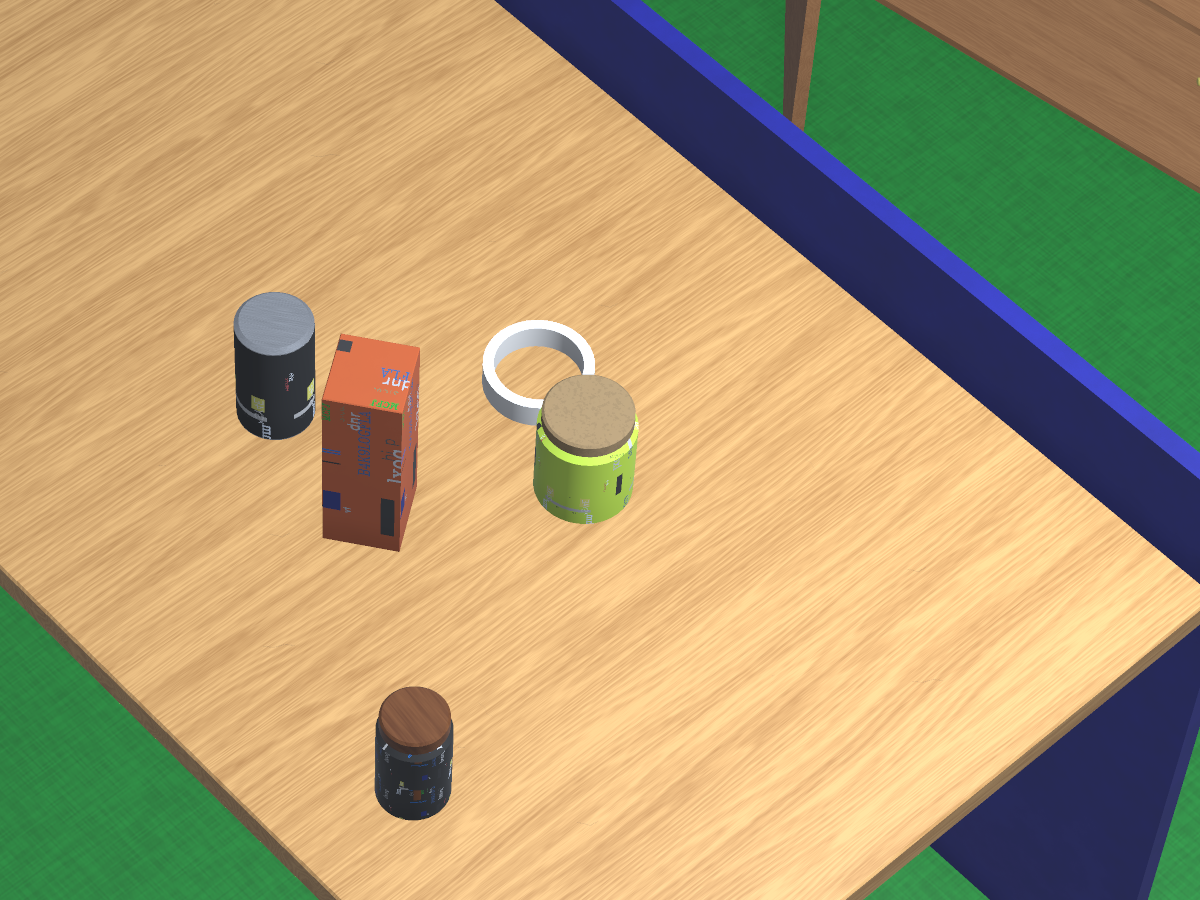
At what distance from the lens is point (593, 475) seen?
336.2 cm

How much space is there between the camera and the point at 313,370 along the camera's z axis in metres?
3.419

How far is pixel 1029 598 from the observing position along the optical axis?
11.152 feet

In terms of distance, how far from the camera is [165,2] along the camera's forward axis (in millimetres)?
3750

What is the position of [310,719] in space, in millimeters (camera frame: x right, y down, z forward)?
(-229, 214, 3293)

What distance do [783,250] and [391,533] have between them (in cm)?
47.0

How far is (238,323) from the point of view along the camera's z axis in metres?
3.375

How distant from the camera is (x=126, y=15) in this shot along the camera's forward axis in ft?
12.264

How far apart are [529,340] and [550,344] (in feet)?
0.060

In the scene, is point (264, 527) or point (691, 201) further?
point (691, 201)

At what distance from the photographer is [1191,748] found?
359.9cm

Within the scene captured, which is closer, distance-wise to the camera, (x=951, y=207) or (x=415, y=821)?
(x=415, y=821)

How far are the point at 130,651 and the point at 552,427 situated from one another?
383 millimetres

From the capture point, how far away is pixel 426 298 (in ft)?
11.673

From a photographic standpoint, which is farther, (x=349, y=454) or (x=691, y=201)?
(x=691, y=201)

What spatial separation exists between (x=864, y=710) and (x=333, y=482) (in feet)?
1.520

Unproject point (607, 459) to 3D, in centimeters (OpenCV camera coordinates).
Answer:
(0.6, 0.8, 335.3)

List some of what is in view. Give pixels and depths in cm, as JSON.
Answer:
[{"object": "jar", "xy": [585, 449], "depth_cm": 333.9}, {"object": "can", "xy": [274, 365], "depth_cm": 337.3}]
